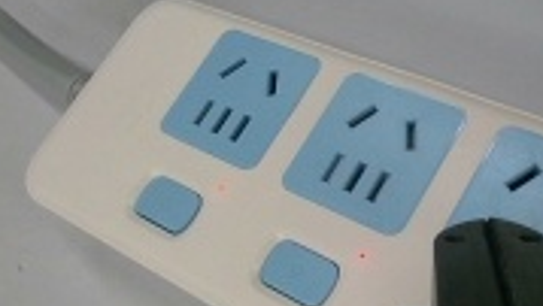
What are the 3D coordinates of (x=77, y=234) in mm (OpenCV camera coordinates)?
(-57, 26, 215)

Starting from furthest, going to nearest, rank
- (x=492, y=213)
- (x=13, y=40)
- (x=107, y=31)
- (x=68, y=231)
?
(x=13, y=40)
(x=107, y=31)
(x=68, y=231)
(x=492, y=213)

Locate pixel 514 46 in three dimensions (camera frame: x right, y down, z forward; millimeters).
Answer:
(68, -30, 179)

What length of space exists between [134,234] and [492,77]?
0.102 metres

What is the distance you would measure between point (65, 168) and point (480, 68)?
115 millimetres

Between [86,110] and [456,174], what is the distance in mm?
105

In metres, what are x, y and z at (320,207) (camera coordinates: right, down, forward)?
(0.011, 0.012, 0.149)

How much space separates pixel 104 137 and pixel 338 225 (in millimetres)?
73

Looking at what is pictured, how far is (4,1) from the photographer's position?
290 millimetres

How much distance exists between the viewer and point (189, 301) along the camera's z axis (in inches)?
7.30

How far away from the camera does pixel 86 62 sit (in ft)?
0.829

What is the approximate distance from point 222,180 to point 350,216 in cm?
3.5

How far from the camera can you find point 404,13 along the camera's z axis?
0.657 feet

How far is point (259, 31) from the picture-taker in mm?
183

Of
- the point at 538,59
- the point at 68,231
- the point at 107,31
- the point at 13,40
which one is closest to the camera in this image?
the point at 538,59

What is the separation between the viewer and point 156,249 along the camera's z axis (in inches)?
6.43

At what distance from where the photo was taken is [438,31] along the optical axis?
0.631 ft

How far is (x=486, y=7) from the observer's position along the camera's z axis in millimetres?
188

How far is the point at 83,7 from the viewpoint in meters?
0.267

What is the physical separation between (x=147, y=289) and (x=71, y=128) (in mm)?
48

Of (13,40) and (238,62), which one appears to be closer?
(238,62)

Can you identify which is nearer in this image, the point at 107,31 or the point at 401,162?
the point at 401,162
